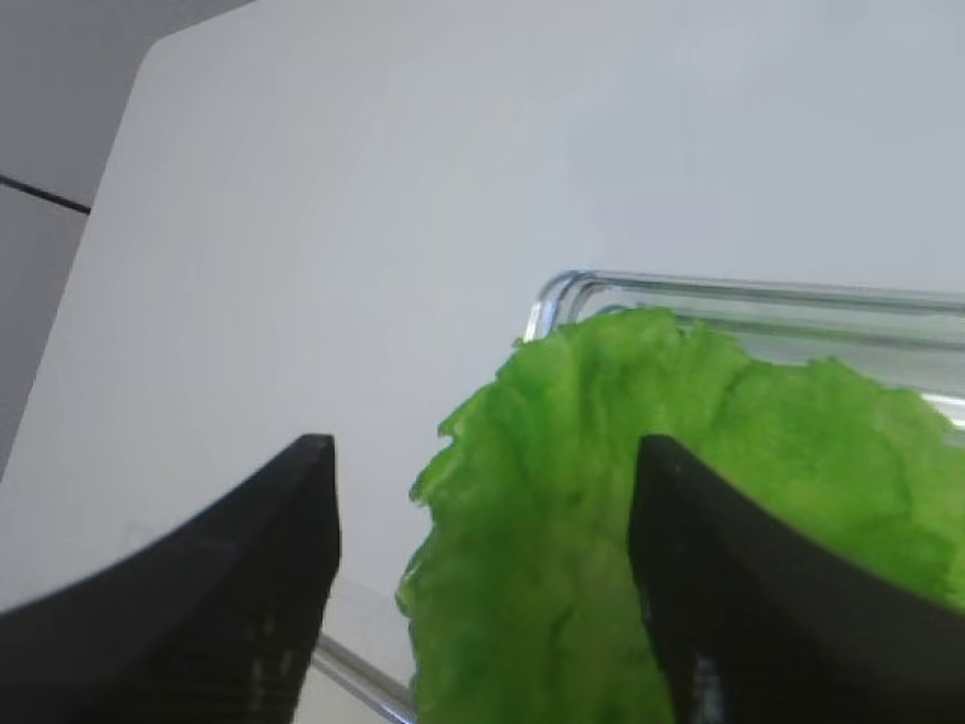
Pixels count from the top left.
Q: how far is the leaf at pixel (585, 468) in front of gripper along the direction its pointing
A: 3.3 cm
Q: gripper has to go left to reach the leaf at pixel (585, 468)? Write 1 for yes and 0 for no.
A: 0
